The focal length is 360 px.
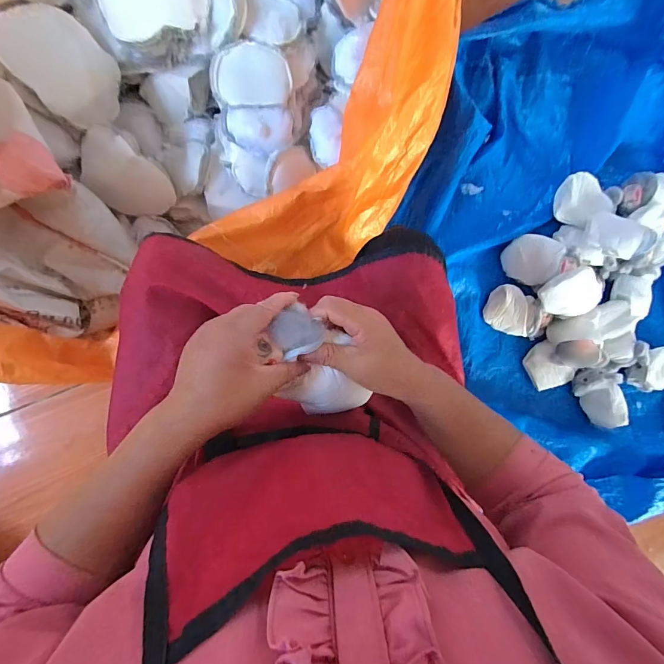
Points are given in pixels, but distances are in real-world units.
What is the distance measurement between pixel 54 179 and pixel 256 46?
1.295 ft

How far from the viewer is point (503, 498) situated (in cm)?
34.6

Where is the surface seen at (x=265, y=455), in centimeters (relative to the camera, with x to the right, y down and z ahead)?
(-5.5, 10.3, 29.8)

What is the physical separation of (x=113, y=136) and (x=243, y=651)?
78.3cm

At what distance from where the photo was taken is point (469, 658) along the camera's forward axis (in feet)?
0.53

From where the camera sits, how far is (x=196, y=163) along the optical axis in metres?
0.71

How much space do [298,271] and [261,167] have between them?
0.658 feet

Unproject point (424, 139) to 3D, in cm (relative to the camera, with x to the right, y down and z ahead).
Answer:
(18.0, -37.1, 72.0)

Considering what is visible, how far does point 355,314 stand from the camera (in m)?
0.34

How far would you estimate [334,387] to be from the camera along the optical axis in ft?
1.22

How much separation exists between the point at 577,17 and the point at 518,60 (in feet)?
0.52

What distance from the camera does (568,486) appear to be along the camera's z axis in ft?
1.07

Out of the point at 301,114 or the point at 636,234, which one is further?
the point at 636,234

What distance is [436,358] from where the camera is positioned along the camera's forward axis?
458mm

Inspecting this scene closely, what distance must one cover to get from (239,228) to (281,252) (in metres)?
0.09

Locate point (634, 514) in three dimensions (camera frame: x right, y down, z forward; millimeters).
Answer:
(744, 451, 860)

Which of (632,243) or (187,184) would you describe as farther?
(632,243)

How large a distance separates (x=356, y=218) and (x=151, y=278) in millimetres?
449

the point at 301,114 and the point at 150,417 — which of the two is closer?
the point at 150,417

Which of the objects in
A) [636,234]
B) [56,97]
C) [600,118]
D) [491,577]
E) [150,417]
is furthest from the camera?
[600,118]

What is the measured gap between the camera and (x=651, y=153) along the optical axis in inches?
39.12

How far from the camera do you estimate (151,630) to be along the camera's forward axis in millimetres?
183

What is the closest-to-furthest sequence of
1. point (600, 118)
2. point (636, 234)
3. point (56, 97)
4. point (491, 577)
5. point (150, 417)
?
point (491, 577) < point (150, 417) < point (56, 97) < point (636, 234) < point (600, 118)
